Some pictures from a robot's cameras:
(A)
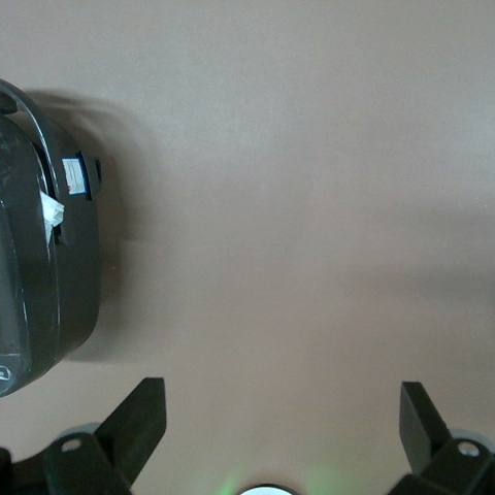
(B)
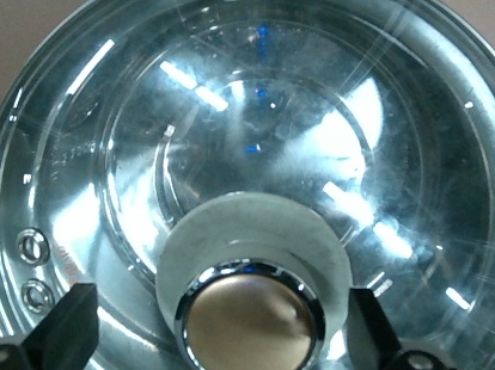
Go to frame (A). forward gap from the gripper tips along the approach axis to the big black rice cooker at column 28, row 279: 11.3 inches
